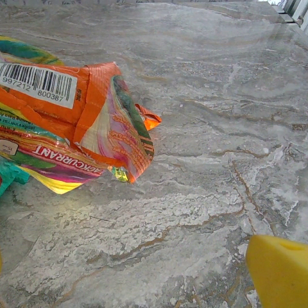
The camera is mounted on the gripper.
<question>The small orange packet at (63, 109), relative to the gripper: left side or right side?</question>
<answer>Easy: left.</answer>
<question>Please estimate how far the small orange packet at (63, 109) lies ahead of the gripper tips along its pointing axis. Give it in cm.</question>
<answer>3.8 centimetres.</answer>
